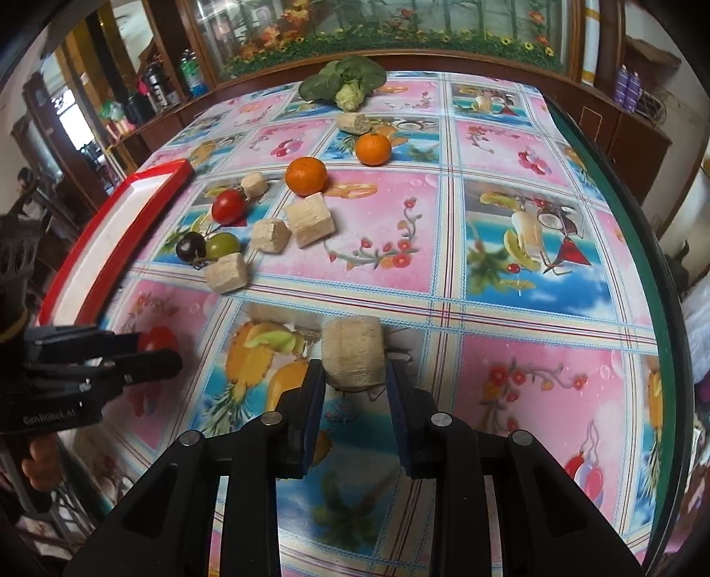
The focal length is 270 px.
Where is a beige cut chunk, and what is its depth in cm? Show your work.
Location: (353, 341)
Endpoints: (322, 356), (384, 351)
Size in pixels = √((384 - 322)² + (356 - 351)²) = 62 px
Physical size ≈ 2.8 cm
Distance from the camera = focal length · physical size / size in pixels = 270 · 2.8 / 62 = 12.2 cm
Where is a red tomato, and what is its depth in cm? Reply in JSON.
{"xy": [230, 205], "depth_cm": 20.6}
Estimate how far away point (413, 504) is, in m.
0.097
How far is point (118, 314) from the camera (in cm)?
19.3
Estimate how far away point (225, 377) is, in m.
0.147
